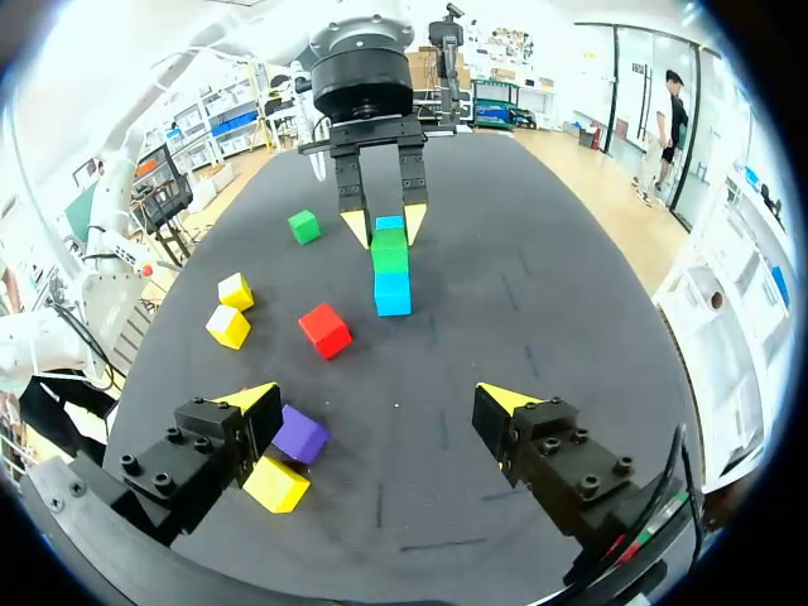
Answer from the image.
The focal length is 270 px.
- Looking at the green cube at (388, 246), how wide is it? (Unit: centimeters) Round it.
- 3 centimeters
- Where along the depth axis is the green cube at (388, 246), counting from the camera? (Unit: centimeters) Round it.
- 22 centimeters
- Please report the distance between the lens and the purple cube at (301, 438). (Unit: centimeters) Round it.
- 15 centimeters
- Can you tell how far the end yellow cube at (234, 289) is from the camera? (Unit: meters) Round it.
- 0.25 meters
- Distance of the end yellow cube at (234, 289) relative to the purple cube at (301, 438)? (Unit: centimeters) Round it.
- 18 centimeters
